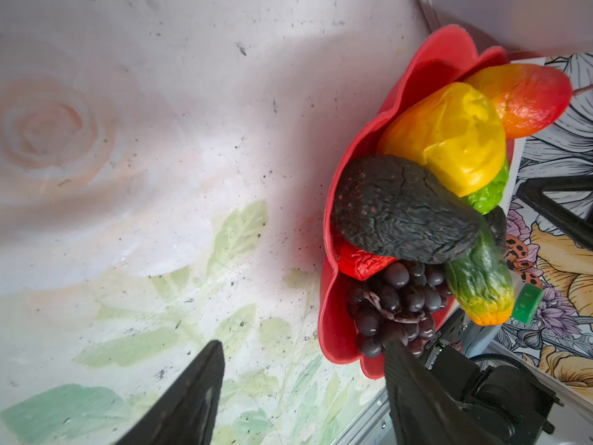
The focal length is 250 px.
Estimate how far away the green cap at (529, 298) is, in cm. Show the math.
Real span ≈ 3.8 cm
Opposite edges: (519, 320), (535, 286)
Span in pixels = √((535 − 519)² + (320 − 286)²) = 38 px
Depth = focal length × real span / span in pixels = 250 × 3.8 / 38 = 25.0 cm
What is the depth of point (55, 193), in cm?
10.2
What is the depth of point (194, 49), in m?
0.116
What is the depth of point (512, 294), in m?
0.191
